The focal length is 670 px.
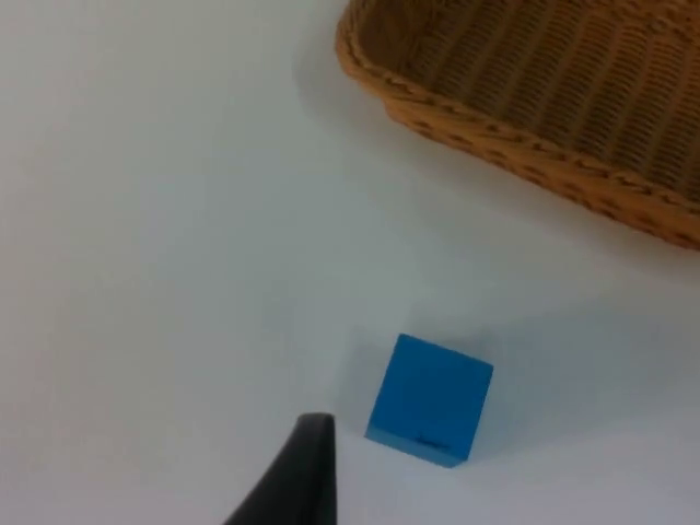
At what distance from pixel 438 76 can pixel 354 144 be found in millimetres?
71

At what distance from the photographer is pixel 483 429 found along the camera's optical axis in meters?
0.365

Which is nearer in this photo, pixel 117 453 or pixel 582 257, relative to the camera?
pixel 117 453

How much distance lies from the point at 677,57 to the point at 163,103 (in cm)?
33.7

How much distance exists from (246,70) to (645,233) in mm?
273

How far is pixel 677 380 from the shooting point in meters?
0.379

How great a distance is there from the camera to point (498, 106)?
16.85 inches

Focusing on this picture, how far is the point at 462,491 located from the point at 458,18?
0.995ft

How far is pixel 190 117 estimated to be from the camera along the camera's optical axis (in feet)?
1.412

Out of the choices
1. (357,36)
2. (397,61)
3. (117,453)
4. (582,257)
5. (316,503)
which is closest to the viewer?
(316,503)

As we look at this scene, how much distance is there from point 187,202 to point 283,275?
0.076 m

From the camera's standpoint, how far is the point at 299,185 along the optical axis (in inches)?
16.35

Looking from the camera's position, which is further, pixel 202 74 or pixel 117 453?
pixel 202 74

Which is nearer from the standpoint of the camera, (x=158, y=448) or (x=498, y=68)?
(x=158, y=448)

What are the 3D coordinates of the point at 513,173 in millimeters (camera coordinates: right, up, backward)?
(100, 64, -421)

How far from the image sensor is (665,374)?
0.380 meters

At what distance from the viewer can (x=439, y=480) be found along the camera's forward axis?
13.96 inches

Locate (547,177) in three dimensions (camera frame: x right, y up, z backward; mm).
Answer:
(114, 58, -400)

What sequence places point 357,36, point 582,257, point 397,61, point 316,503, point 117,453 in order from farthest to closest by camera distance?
point 397,61
point 582,257
point 357,36
point 117,453
point 316,503

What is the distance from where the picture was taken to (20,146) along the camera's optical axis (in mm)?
419

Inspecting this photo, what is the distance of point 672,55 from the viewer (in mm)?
446

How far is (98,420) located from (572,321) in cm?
26.8

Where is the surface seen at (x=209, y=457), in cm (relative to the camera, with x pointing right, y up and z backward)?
(-7.6, -9.6, -35.5)
